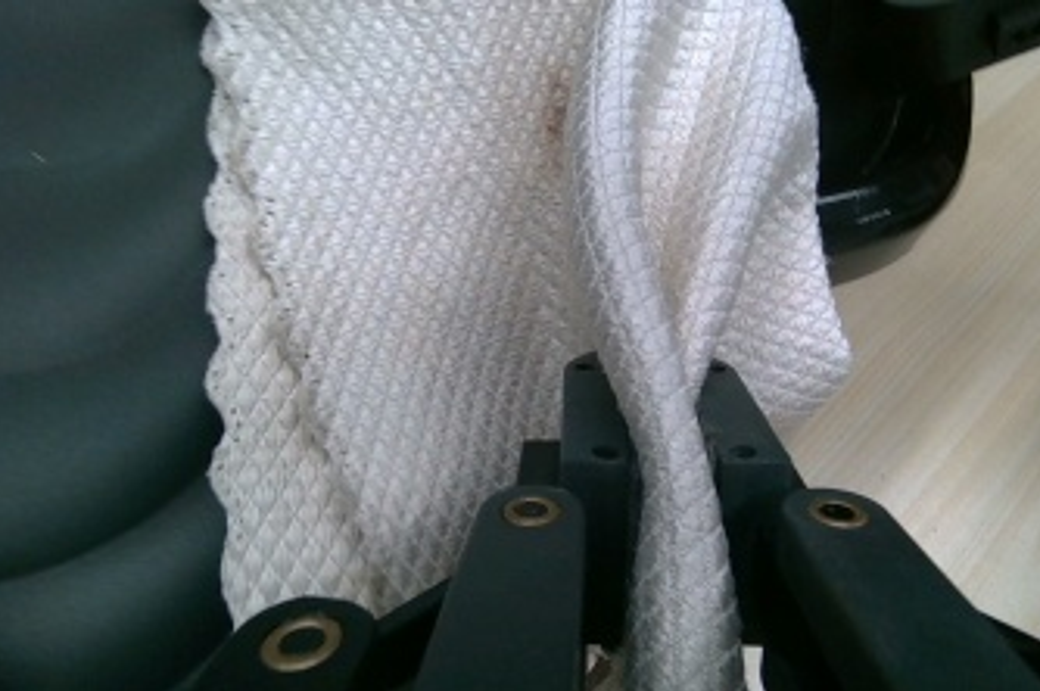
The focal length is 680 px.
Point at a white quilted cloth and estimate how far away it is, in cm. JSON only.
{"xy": [515, 191], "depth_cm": 17.8}
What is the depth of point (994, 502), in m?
0.239
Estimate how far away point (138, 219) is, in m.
0.174
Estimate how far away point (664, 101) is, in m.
0.113
